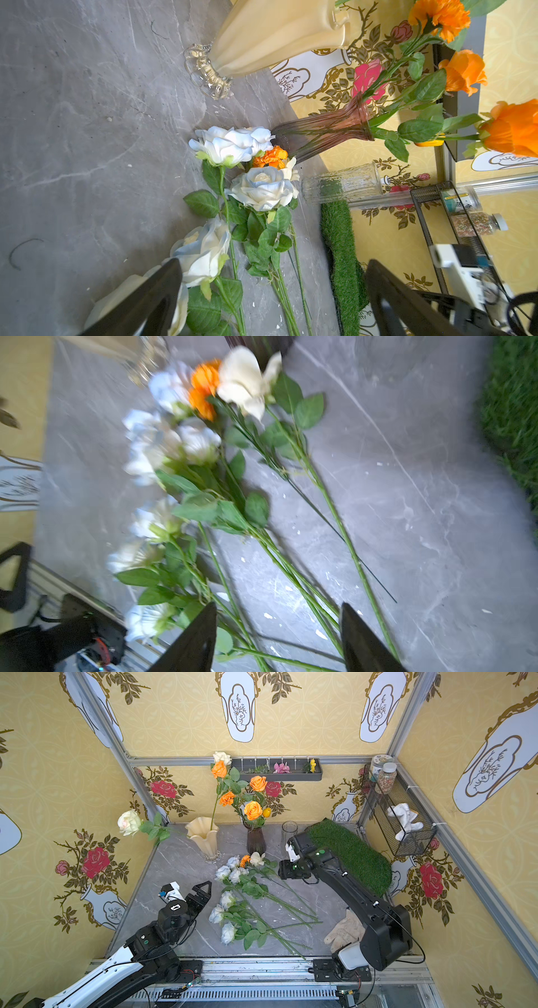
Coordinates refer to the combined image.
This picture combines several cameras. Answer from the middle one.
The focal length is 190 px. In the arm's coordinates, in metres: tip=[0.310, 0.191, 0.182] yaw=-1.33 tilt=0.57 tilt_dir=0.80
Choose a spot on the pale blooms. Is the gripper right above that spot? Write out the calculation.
Pale blooms: at (146, 452)
Going straight down, the gripper lands at: (316, 546)
Error right in the image ≈ -0.192 m
Error up in the image ≈ 0.111 m
Image right, in the arm's axes = (cos(yaw), sin(yaw)) = (cos(-1.33), sin(-1.33)) = (0.238, -0.971)
Image up, in the arm's axes = (-sin(yaw), cos(yaw)) = (0.971, 0.238)
Move = error right * image right + error up * image up = -0.192 * (0.238, -0.971) + 0.111 * (0.971, 0.238) = (0.062, 0.213) m
New position = tip + move = (0.310, 0.191) + (0.062, 0.213) = (0.372, 0.404) m
Distance to move = sqrt(0.062^2 + 0.213^2) = 0.222 m
Lined up (within 0.02 m)? 0.222 >= 0.02, so no
